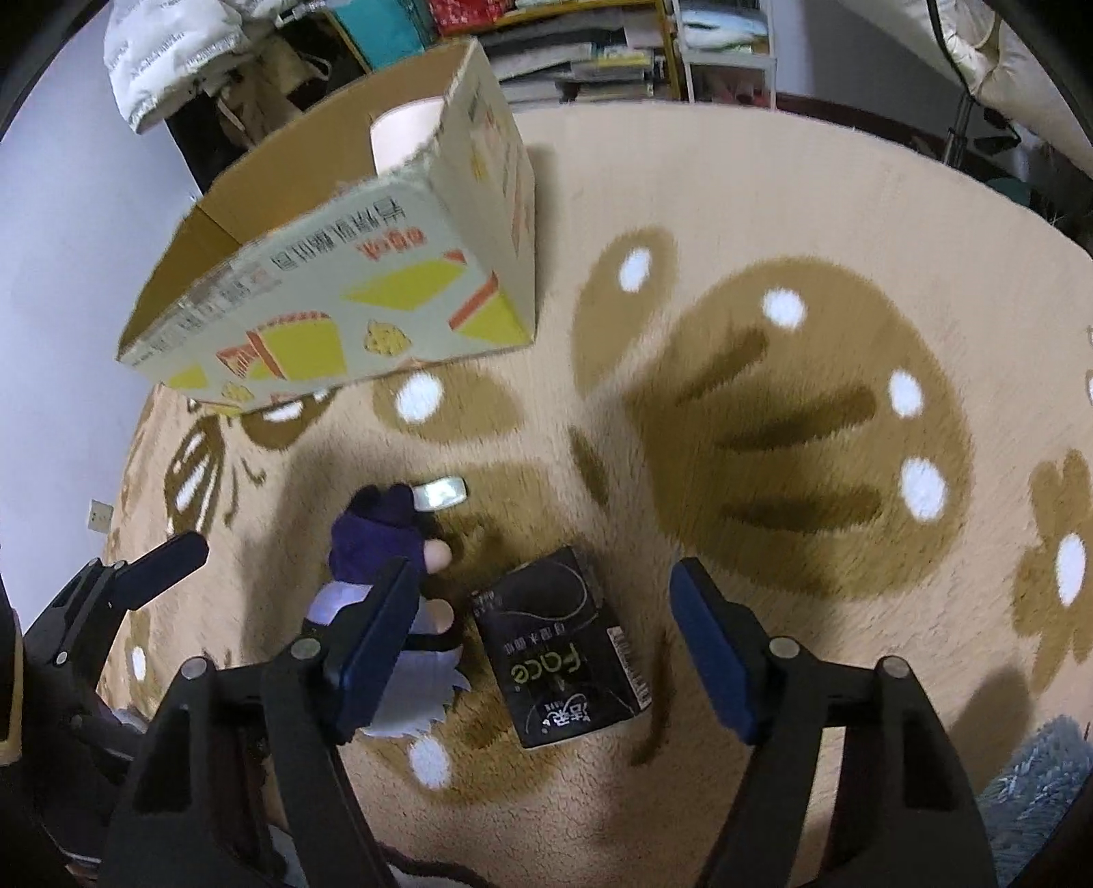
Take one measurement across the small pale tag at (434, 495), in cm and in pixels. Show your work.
Actual size ≈ 2.4 cm
Edges: (414, 502), (467, 486)
Size in the image = sqrt((467 - 414)^2 + (502 - 486)^2) = 55 px
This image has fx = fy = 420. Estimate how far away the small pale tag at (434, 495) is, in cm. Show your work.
Depth = focal length * actual size / size in the image = 420 * 2.4 / 55 = 18.3 cm
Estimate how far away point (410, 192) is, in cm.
10.3
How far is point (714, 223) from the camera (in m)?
0.189
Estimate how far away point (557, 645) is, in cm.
13.0
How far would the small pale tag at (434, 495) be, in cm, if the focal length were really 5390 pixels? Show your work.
Depth = focal length * actual size / size in the image = 5390 * 2.4 / 55 = 235.2 cm
